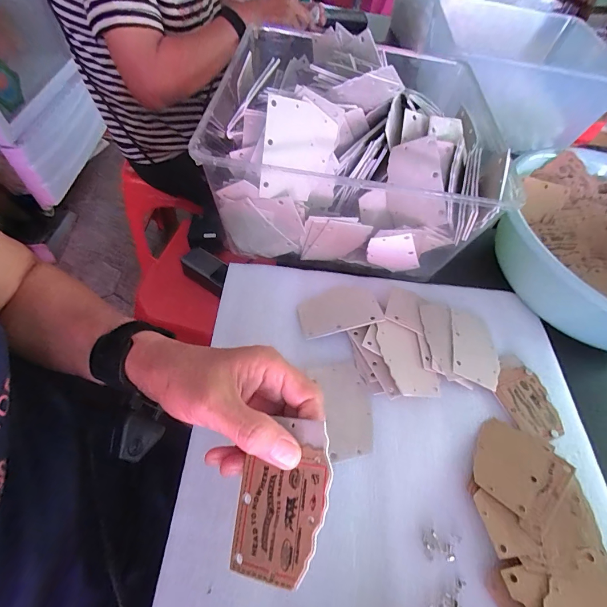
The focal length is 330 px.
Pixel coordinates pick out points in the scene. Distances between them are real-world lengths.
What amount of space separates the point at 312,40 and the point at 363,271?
318 millimetres

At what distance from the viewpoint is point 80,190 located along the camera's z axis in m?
1.453

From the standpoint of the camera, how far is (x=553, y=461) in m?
0.294

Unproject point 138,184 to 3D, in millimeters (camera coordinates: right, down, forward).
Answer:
(-458, -331, 924)

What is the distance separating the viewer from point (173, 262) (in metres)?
1.125

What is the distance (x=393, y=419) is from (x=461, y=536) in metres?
0.098

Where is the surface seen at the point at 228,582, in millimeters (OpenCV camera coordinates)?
(-53, 199, 237)

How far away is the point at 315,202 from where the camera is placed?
36.3cm

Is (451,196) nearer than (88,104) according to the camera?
Yes

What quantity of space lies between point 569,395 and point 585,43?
72.9 centimetres

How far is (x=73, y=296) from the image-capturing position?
0.294 meters

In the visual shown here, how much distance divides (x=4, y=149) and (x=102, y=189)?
381mm

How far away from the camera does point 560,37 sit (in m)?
0.648

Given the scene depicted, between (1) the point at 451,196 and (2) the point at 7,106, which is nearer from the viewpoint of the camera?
(1) the point at 451,196

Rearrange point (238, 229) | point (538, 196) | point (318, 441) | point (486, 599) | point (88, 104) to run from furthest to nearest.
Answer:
point (88, 104)
point (538, 196)
point (238, 229)
point (486, 599)
point (318, 441)

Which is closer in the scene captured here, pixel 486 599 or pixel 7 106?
pixel 486 599

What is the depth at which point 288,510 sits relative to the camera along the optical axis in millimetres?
189

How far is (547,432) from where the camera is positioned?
317mm

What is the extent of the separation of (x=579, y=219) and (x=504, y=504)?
38.5 centimetres

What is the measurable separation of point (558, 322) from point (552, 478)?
18.5 centimetres

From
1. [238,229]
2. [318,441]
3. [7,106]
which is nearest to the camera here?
[318,441]

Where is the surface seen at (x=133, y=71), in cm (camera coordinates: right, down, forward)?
(-28.8, -39.3, 56.3)

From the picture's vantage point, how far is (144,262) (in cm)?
114.0
